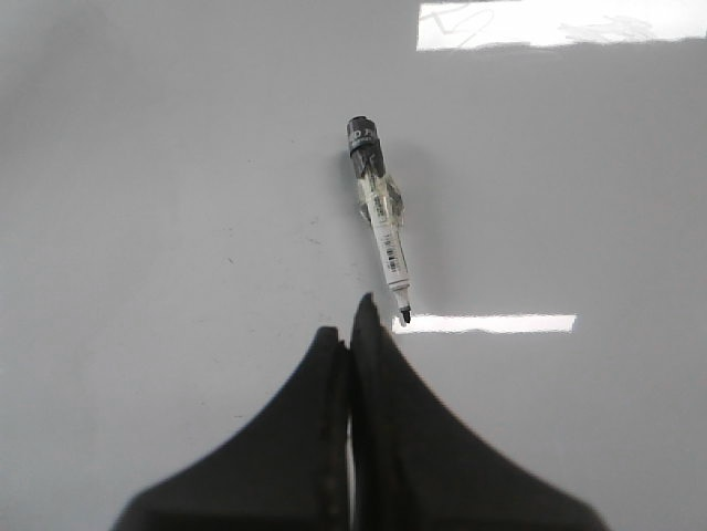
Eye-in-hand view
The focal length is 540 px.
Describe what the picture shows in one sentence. A white marker with a black tip and a dark end lies on a glossy pale surface, with dark gripper fingers reaching in from the bottom edge.
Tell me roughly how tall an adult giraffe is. An adult giraffe is roughly 4.5 to 5.5 metres tall.
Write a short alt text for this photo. Uncapped marker on a pale surface
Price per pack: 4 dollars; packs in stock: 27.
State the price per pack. The price per pack is 4 dollars.
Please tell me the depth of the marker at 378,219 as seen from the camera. 13.5in.
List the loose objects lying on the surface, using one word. Marker
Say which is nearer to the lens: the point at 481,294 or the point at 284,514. The point at 284,514.
